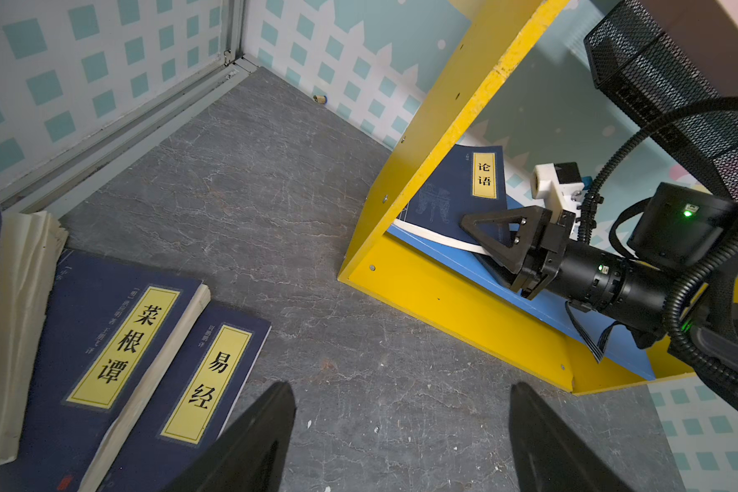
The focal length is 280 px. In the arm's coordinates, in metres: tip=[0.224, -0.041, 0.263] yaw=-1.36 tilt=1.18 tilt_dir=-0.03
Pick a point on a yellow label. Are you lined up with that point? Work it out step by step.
Yellow label: pixel (99, 387)
Where the gripper would land, going straight down: (263, 446)
Offset right in the picture ≈ -0.133 m
Offset up in the picture ≈ 0.030 m
Picture right, in the arm's axes = (cos(yaw), sin(yaw)) = (cos(-1.36), sin(-1.36)) = (0.209, -0.978)
Picture up, in the arm's axes = (-sin(yaw), cos(yaw)) = (0.978, 0.209)
Move = offset right · picture right + offset up · picture up = -0.133 · (0.209, -0.978) + 0.030 · (0.978, 0.209) = (0.002, 0.136) m
New position = tip + move = (0.224, -0.041) + (0.002, 0.136) = (0.226, 0.095) m
Length of the move = √(0.002² + 0.136²) = 0.136 m
Lined up (within 0.02 m)? 0.136 ≥ 0.02, so no
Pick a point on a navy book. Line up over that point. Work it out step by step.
Navy book: pixel (184, 417)
Where the gripper would land, going straight down: (263, 446)
Offset right in the picture ≈ -0.071 m
Offset up in the picture ≈ 0.017 m
Picture right, in the arm's axes = (cos(yaw), sin(yaw)) = (cos(-1.36), sin(-1.36)) = (0.209, -0.978)
Picture up, in the arm's axes = (-sin(yaw), cos(yaw)) = (0.978, 0.209)
Move = offset right · picture right + offset up · picture up = -0.071 · (0.209, -0.978) + 0.017 · (0.978, 0.209) = (0.002, 0.073) m
New position = tip + move = (0.224, -0.041) + (0.002, 0.073) = (0.226, 0.032) m
Length of the move = √(0.002² + 0.073²) = 0.073 m
Already lined up (within 0.02 m)? 0.073 ≥ 0.02, so no
